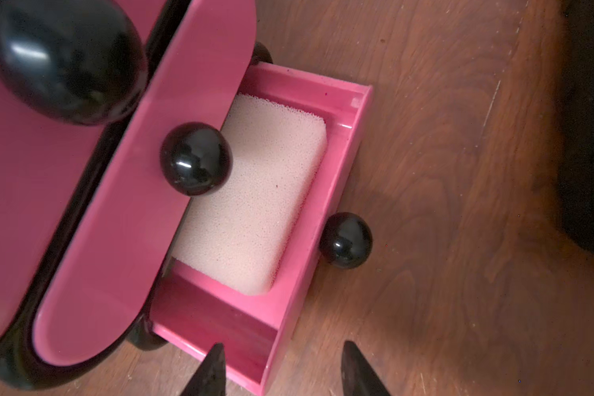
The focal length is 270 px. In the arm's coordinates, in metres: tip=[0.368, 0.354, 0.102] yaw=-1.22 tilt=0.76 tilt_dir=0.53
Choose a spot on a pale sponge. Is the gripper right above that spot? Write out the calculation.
Pale sponge: pixel (259, 203)
Where the gripper would land: (309, 326)
Error right in the image ≈ -0.026 m
Error up in the image ≈ 0.069 m
Image right, in the arm's axes = (cos(yaw), sin(yaw)) = (cos(-1.22), sin(-1.22)) = (0.344, -0.939)
Image up, in the arm's axes = (-sin(yaw), cos(yaw)) = (0.939, 0.344)
Move = error right · image right + error up · image up = -0.026 · (0.344, -0.939) + 0.069 · (0.939, 0.344) = (0.056, 0.048) m
Target = tip + move = (0.368, 0.354) + (0.056, 0.048) = (0.424, 0.402) m
Length of the move = √(0.056² + 0.048²) = 0.074 m
Lined up (within 0.02 m)? 0.074 ≥ 0.02, so no
